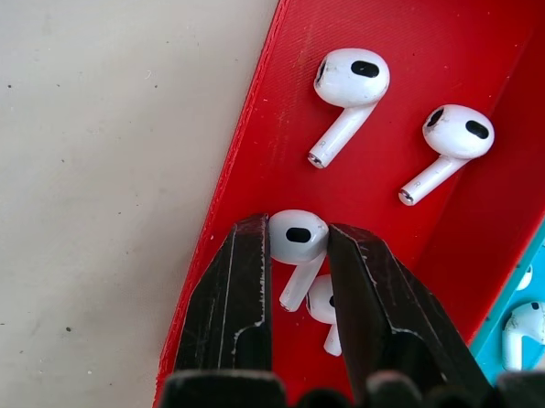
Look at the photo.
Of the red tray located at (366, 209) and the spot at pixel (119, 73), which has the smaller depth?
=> the spot at pixel (119, 73)
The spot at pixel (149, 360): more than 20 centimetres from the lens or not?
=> no
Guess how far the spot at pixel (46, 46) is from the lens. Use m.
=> 0.08 metres
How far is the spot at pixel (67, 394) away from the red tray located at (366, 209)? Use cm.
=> 11 centimetres
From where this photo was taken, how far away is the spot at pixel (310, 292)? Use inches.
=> 4 inches
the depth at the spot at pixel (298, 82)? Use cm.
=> 9 centimetres
